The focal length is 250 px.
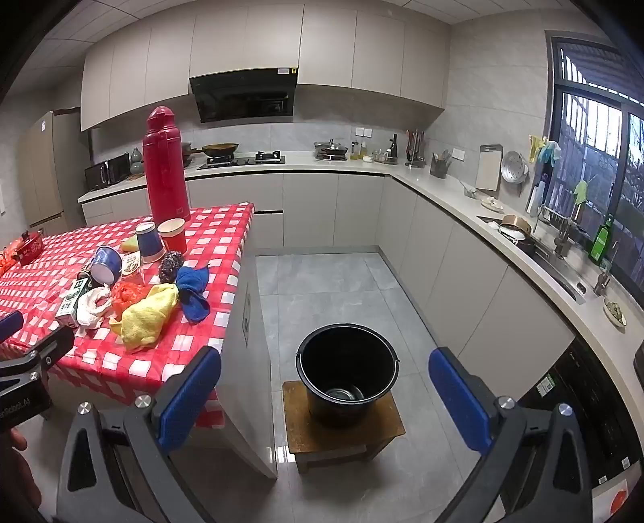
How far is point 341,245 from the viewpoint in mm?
2225

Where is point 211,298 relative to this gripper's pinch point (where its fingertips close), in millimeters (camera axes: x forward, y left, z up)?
(280, 204, -1)

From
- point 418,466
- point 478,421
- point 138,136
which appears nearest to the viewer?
point 478,421

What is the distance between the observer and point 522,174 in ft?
3.552

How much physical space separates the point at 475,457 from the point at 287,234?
2088mm

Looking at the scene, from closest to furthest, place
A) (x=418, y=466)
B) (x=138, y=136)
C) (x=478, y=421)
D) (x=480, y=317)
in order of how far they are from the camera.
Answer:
(x=478, y=421), (x=418, y=466), (x=480, y=317), (x=138, y=136)

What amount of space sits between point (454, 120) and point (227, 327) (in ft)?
7.591

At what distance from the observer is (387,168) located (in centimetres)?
193.0

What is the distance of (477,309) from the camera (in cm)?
103.5

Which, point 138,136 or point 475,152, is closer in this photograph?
point 475,152

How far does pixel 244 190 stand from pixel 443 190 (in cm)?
148.1

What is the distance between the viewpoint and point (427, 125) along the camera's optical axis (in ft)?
6.660

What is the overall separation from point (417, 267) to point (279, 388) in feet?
3.833

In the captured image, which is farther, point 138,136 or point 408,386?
point 138,136

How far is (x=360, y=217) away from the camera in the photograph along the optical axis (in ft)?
6.821

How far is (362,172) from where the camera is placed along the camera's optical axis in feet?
6.101

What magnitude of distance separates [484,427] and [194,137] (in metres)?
2.613

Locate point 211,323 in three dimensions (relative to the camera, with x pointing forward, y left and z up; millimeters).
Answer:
(360, 180, -74)

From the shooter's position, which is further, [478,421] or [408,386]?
[408,386]

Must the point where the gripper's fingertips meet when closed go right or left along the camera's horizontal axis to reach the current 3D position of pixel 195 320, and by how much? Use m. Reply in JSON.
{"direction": "left", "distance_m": 0.208}

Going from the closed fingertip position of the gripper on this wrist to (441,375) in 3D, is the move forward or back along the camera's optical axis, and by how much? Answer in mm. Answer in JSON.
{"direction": "back", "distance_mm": 31}

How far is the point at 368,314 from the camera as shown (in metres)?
1.651

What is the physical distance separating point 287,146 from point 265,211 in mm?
751

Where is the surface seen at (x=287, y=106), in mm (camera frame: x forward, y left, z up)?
(1808, 326, 1530)

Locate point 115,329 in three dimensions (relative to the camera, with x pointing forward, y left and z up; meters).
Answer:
(0.287, 0.340, -0.085)

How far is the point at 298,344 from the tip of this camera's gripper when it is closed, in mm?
1342

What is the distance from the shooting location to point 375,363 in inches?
25.41
